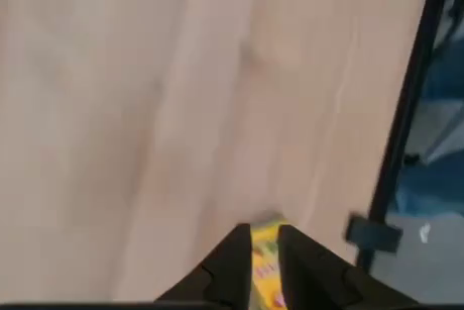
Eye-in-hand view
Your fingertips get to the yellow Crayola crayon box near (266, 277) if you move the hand 12 millimetres right, 94 millimetres down and 111 millimetres forward.
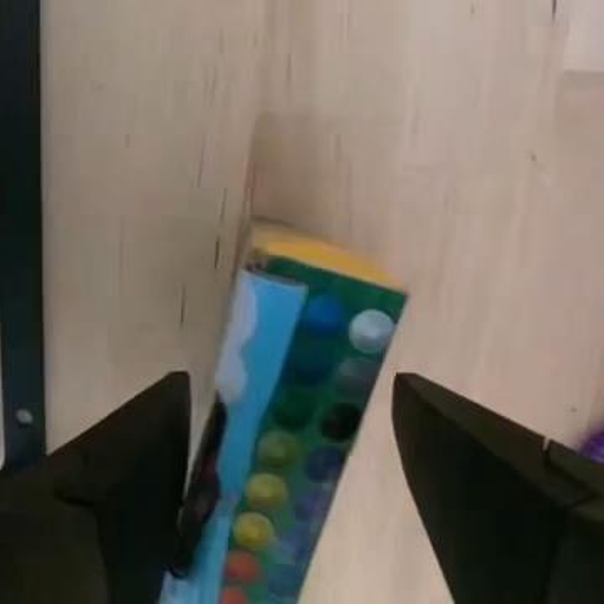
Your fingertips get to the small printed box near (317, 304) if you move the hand 1 millimetre right, 26 millimetres up and 16 millimetres back.
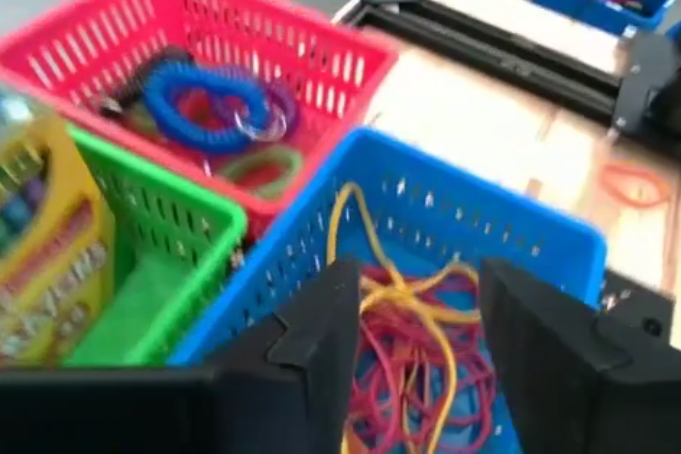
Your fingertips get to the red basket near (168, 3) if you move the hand 130 millimetres left, 69 millimetres up and 188 millimetres forward.
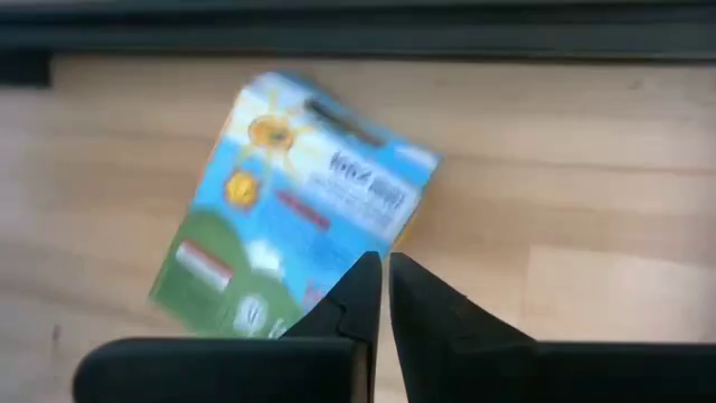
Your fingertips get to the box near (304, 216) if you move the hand 28 millimetres left, 9 millimetres up and 17 millimetres forward.
